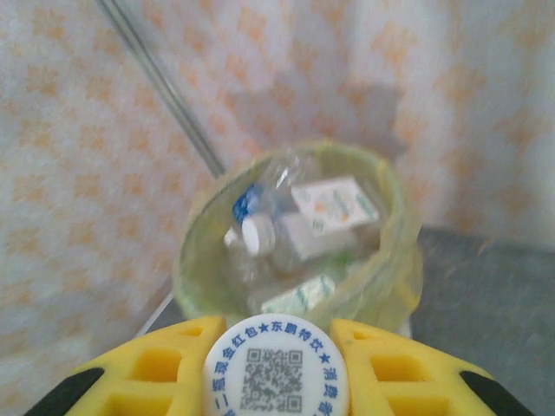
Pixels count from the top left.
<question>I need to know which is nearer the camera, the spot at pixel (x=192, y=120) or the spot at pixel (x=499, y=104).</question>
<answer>The spot at pixel (x=499, y=104)</answer>
